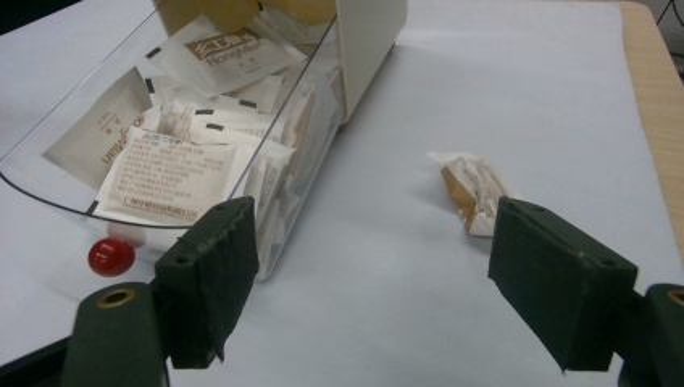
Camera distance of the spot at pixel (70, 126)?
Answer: About 17.7 cm
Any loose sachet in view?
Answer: Yes
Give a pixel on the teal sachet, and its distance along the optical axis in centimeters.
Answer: I can't answer that: there isn't a teal sachet in the photo.
